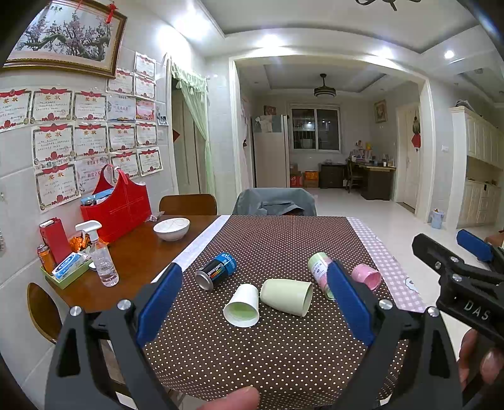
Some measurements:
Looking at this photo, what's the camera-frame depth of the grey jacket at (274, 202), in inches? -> 48.5 inches
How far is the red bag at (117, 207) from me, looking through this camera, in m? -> 0.810 meters
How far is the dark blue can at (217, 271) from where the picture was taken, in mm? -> 486 millimeters
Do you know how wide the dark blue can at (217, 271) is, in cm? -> 5.9 centimeters
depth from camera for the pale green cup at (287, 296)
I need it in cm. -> 37.1 centimeters
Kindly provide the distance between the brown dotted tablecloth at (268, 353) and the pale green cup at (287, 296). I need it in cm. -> 12.6 centimeters
